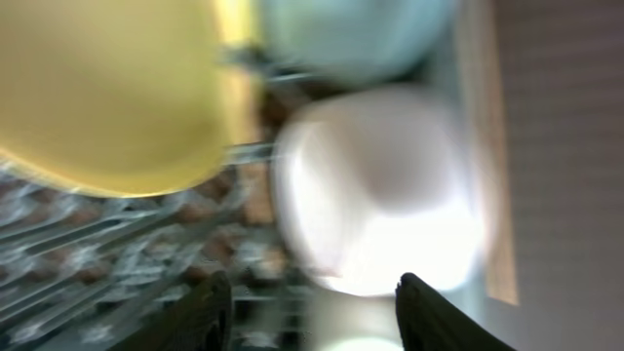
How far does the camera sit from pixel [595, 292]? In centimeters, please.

The depth is 24.3 centimeters.

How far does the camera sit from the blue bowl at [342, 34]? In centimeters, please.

The depth is 22.8 centimeters.

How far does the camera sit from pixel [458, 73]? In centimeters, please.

The depth is 23.4 centimeters.

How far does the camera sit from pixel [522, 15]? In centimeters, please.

The depth is 22.5 centimeters.

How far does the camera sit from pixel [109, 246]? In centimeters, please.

The depth is 27.1 centimeters.

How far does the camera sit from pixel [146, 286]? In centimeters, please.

The depth is 27.2 centimeters.

